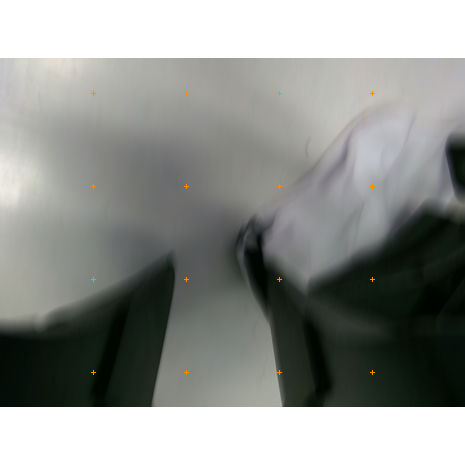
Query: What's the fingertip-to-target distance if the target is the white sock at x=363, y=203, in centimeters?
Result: 11.4 centimetres away.
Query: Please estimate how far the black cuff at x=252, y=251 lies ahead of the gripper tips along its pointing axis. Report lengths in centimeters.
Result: Something like 1.2 centimetres.
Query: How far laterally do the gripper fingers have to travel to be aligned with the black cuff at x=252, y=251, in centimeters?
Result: Maybe 1.7 centimetres right.
